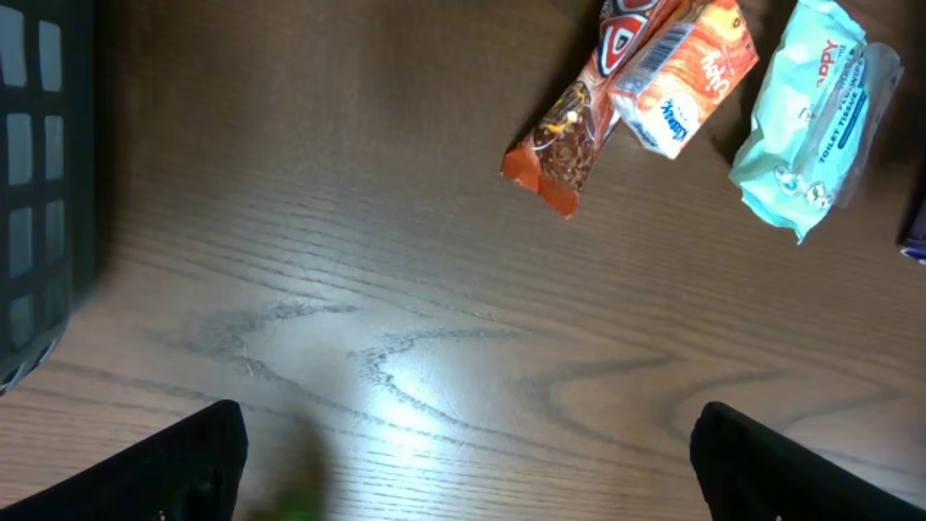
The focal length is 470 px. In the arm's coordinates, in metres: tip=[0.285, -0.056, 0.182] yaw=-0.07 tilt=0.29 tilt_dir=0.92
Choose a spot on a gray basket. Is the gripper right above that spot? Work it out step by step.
Gray basket: at (47, 26)
Spot straight below the gripper: (414, 249)
Offset right in the picture ≈ -0.152 m
Offset up in the picture ≈ 0.105 m
Picture right, in the arm's axes = (cos(yaw), sin(yaw)) = (cos(-0.07), sin(-0.07)) = (0.998, -0.070)
Picture up, in the arm's axes = (-sin(yaw), cos(yaw)) = (0.070, 0.998)
Move = offset right · picture right + offset up · picture up = -0.152 · (0.998, -0.070) + 0.105 · (0.070, 0.998) = (-0.144, 0.115) m
New position = tip + move = (0.285, -0.056) + (-0.144, 0.115) = (0.141, 0.059) m
Length of the move = √((-0.144)² + 0.115²) = 0.184 m
Lined up (within 0.02 m)? 0.184 ≥ 0.02, so no
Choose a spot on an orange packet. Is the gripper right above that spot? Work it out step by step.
Orange packet: at (689, 67)
Spot straight below the gripper: (414, 249)
Offset right in the picture ≈ 0.136 m
Offset up in the picture ≈ 0.099 m
Picture right, in the arm's axes = (cos(yaw), sin(yaw)) = (cos(-0.07), sin(-0.07)) = (0.998, -0.070)
Picture up, in the arm's axes = (-sin(yaw), cos(yaw)) = (0.070, 0.998)
Move = offset right · picture right + offset up · picture up = 0.136 · (0.998, -0.070) + 0.099 · (0.070, 0.998) = (0.143, 0.089) m
New position = tip + move = (0.285, -0.056) + (0.143, 0.089) = (0.428, 0.033) m
Length of the move = √(0.143² + 0.089²) = 0.168 m
Lined up (within 0.02 m)? 0.168 ≥ 0.02, so no
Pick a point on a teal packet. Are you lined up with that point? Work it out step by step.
Teal packet: at (834, 74)
Spot straight below the gripper: (414, 249)
Offset right in the picture ≈ 0.226 m
Offset up in the picture ≈ 0.100 m
Picture right, in the arm's axes = (cos(yaw), sin(yaw)) = (cos(-0.07), sin(-0.07)) = (0.998, -0.070)
Picture up, in the arm's axes = (-sin(yaw), cos(yaw)) = (0.070, 0.998)
Move = offset right · picture right + offset up · picture up = 0.226 · (0.998, -0.070) + 0.100 · (0.070, 0.998) = (0.233, 0.084) m
New position = tip + move = (0.285, -0.056) + (0.233, 0.084) = (0.518, 0.028) m
Length of the move = √(0.233² + 0.084²) = 0.248 m
Lined up (within 0.02 m)? 0.248 ≥ 0.02, so no
